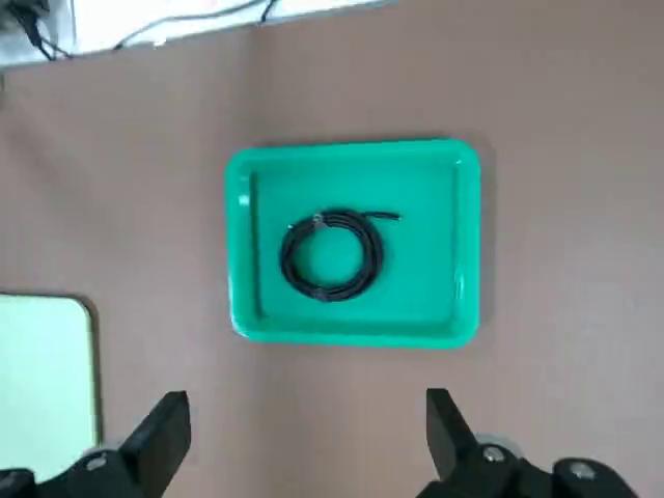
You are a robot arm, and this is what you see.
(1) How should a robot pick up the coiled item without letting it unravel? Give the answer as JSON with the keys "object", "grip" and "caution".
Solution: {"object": "coiled black cable", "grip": "close the fingers gently around the bundled strands on one side of the coil", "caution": "do not pull on the loose end, and lift slowly so the loops stay together"}
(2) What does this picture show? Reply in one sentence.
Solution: A coiled black cable lies in a green rectangular tray on a brownish surface, with two black gripper fingers at the bottom edge and part of a pale, rounded-corner object at the left.
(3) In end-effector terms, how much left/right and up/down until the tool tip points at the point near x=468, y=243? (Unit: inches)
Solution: right: 7.0; up: 0.9
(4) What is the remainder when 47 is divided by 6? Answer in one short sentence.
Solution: The remainder is 5.
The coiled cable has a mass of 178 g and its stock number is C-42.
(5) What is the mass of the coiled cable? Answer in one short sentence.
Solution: The coiled cable has a mass of 178 g.
